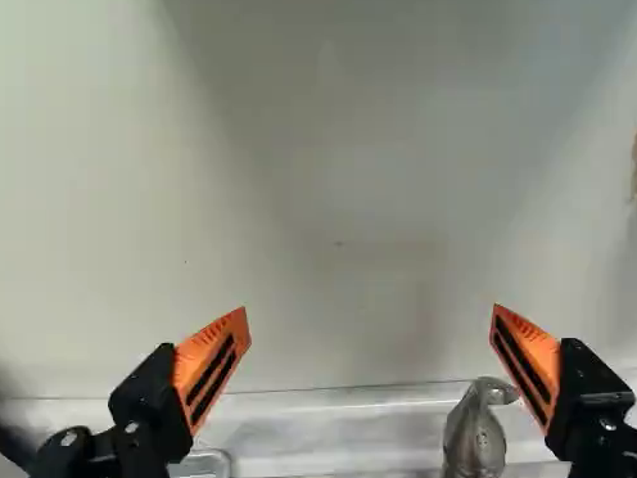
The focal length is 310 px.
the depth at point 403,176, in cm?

22.9

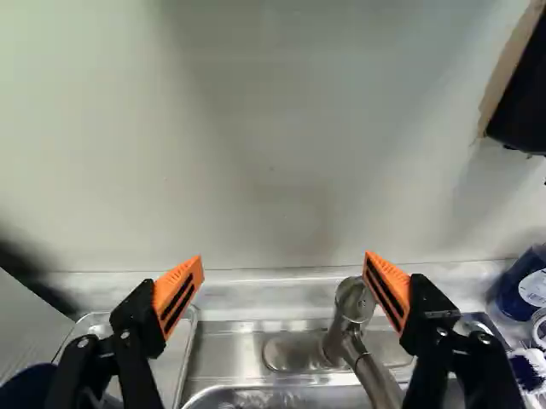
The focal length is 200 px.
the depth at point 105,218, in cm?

30.3

